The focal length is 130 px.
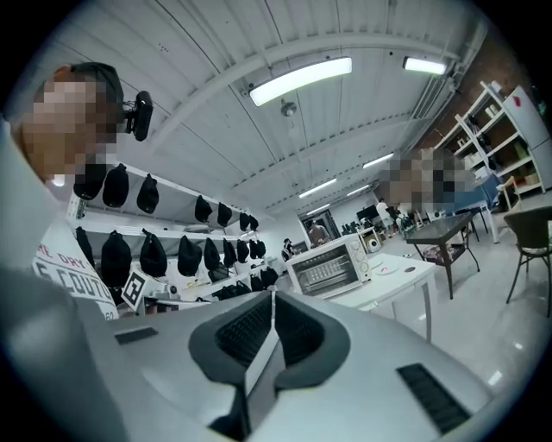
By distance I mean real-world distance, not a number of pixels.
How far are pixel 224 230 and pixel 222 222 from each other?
97.7cm

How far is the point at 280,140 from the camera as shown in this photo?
2089 mm

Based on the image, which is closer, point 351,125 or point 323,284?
point 323,284

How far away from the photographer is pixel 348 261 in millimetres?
639

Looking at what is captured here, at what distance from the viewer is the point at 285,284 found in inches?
160.04

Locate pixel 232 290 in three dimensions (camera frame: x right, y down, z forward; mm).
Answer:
(-354, 534, 970)

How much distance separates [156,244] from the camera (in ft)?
1.807

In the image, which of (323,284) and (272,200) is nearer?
(323,284)

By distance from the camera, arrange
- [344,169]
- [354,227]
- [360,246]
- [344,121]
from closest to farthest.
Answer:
[360,246] < [344,121] < [344,169] < [354,227]

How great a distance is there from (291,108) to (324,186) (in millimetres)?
2693

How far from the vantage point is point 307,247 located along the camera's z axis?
5.075 meters

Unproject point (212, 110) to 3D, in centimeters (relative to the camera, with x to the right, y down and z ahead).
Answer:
(-77.3, -140.9, 118.9)

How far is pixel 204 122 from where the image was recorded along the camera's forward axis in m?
1.294

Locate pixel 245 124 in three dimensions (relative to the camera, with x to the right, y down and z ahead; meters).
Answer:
(-0.439, -1.449, 1.579)

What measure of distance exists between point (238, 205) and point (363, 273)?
3.028 m

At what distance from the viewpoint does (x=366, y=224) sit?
4.535m

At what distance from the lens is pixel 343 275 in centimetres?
66.2

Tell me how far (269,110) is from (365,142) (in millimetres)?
2867

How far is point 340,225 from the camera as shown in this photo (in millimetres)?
5349

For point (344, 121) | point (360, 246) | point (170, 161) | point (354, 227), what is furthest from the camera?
point (354, 227)

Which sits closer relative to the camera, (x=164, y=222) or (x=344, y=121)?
(x=164, y=222)

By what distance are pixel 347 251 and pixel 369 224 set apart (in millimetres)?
5024

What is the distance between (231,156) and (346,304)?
97.29 inches
